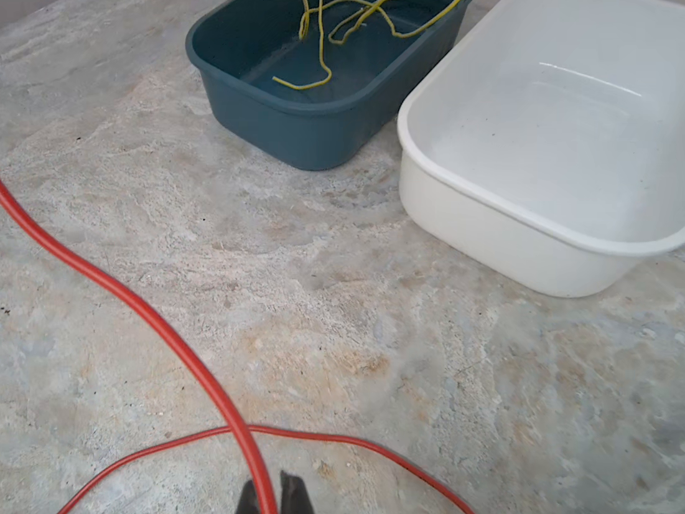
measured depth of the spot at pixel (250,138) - 13.1 inches
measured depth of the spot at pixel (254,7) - 14.5 inches
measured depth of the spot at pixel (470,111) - 14.6 inches
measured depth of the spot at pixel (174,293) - 10.5 inches
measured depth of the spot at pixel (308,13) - 15.8 inches
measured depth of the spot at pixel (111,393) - 8.9 inches
